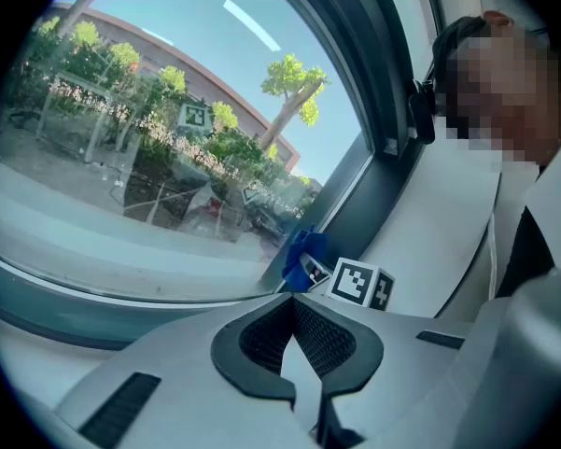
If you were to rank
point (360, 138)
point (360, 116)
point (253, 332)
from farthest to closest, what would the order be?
point (360, 138) > point (360, 116) > point (253, 332)

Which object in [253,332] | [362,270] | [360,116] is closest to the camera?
[253,332]

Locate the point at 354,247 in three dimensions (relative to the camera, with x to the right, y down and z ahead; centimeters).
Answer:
(20.1, 6.4, 35.5)

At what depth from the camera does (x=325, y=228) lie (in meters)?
0.392

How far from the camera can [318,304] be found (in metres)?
0.085

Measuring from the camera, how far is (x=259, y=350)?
66mm

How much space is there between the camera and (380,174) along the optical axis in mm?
336

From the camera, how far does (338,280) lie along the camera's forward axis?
20.0 centimetres

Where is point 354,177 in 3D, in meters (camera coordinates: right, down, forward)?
(0.214, -0.137, 0.370)

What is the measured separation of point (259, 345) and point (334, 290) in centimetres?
16.6

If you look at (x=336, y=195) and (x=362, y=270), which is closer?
(x=362, y=270)

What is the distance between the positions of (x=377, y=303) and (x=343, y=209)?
0.878ft

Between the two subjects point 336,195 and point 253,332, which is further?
point 336,195

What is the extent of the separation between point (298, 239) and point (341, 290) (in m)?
0.167

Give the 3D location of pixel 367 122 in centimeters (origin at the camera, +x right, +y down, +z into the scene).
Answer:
(21.5, -25.8, 27.3)

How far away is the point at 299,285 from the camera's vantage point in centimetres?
31.1

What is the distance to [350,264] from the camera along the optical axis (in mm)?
196

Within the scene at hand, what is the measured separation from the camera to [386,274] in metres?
0.173

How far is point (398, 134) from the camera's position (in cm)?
24.0

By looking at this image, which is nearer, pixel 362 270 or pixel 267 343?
pixel 267 343

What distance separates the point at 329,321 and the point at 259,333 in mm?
39

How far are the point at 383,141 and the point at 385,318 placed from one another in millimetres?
444
